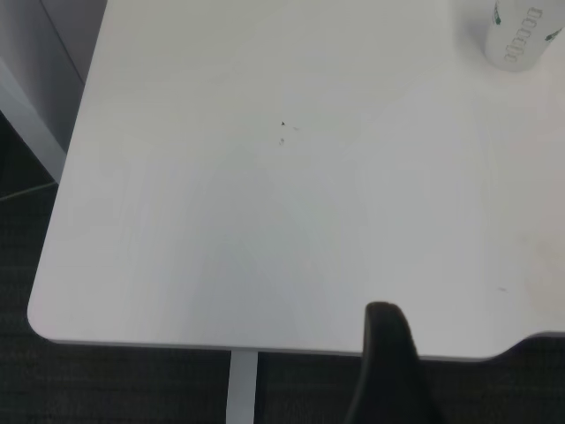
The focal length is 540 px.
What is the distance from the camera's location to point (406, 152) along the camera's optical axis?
0.56 m

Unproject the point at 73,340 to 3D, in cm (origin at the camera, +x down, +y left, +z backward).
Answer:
(11.0, 19.3, -49.0)

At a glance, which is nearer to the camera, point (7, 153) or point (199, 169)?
point (199, 169)

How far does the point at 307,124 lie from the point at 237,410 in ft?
2.89

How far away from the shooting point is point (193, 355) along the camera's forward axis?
54.05 inches

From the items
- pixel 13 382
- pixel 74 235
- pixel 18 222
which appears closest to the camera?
pixel 74 235

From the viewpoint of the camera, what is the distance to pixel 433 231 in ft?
1.71

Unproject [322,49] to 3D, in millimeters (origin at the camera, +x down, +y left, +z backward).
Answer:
(-194, -39, -626)

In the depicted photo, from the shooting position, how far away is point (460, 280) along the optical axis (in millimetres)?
500

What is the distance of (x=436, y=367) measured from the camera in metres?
1.31

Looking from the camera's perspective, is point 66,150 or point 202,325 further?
point 66,150

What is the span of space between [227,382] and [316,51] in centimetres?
92.4

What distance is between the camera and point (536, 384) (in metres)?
1.28

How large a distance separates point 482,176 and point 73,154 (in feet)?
1.39

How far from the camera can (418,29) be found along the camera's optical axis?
2.077 ft

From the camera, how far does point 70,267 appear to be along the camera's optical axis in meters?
0.52

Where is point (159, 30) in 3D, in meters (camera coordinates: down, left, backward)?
(-0.223, 0.153, -0.647)

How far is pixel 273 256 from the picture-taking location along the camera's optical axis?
51.6cm

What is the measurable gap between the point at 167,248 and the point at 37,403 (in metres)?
1.06

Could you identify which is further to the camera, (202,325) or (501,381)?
(501,381)

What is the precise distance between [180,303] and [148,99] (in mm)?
241

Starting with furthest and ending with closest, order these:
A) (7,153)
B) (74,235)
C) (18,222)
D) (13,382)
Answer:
1. (7,153)
2. (18,222)
3. (13,382)
4. (74,235)

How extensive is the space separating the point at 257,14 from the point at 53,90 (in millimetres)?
271
